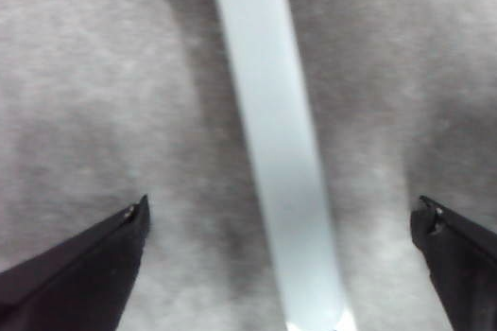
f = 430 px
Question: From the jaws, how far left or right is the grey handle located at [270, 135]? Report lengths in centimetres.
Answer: left 0.4 centimeters

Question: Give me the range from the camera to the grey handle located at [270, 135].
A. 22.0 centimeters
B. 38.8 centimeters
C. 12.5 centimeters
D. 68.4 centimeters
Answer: C. 12.5 centimeters

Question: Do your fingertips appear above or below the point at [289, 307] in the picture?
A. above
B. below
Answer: A. above

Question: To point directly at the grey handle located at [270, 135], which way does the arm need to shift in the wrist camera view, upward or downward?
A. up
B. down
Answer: A. up

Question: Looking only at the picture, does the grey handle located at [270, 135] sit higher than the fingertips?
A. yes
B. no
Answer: A. yes

